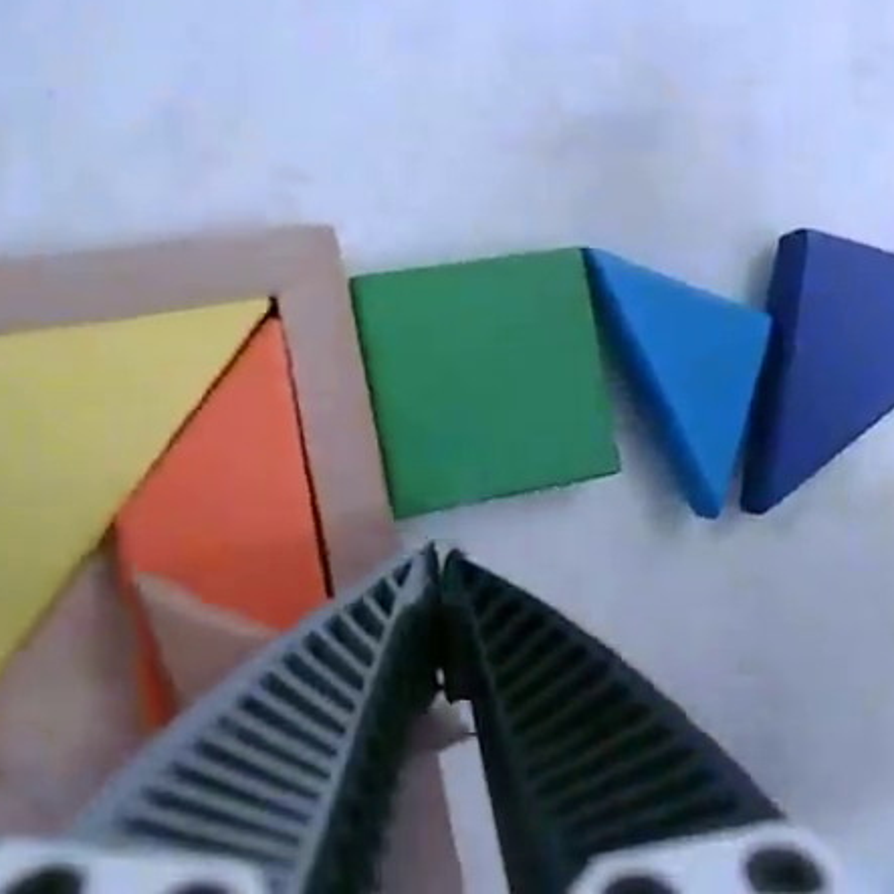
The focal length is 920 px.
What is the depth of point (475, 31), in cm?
13.5
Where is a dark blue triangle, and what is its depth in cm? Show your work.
Position in the image: (870, 319)
Edge pixels: (775, 267), (890, 408)
Apparent size = √((890 - 775)² + (408 - 267)²) = 182 px
Actual size ≈ 2.8 cm
Distance from the camera = focal length × actual size / apparent size = 920 × 2.8 / 182 = 14.2 cm
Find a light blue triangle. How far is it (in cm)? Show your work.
Position in the image: (691, 348)
Edge pixels: (636, 391), (767, 327)
Apparent size = √((767 - 636)² + (391 - 327)²) = 146 px
Actual size ≈ 2.2 cm
Distance from the camera = focal length × actual size / apparent size = 920 × 2.2 / 146 = 13.9 cm
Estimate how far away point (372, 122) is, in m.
0.13
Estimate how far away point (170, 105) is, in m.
0.12
